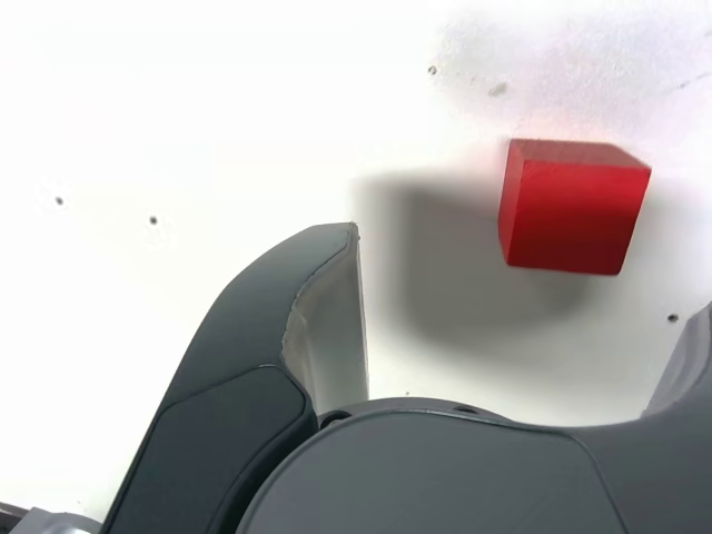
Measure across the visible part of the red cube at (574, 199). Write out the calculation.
Real size ≈ 5.1 cm
Opposite edges: (567, 272), (580, 142)
Size in the image = √((580 - 567)² + (272 - 142)²) = 131 px
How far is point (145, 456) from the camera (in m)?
0.065
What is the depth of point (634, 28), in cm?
15.5
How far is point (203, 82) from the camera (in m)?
0.196
